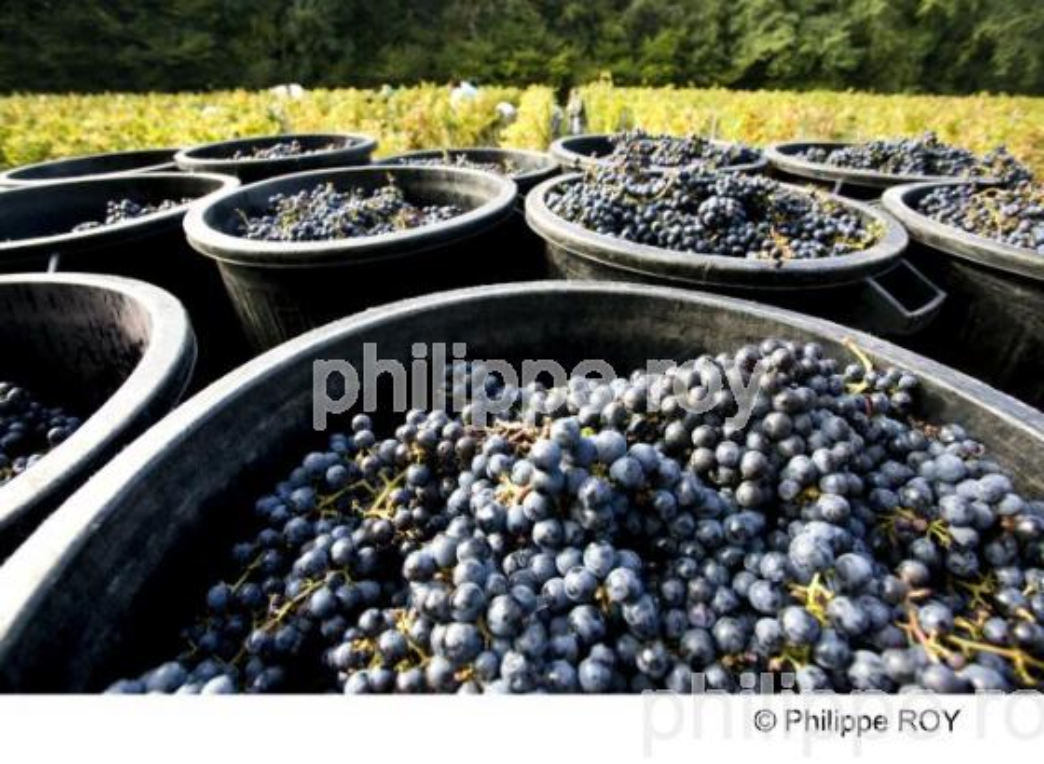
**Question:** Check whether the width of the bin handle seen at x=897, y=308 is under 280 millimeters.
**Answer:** yes

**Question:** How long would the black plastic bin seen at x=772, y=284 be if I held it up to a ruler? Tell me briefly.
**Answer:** Maybe 580 millimeters.

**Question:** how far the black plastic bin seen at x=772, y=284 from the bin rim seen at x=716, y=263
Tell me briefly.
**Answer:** Around 77 millimeters.

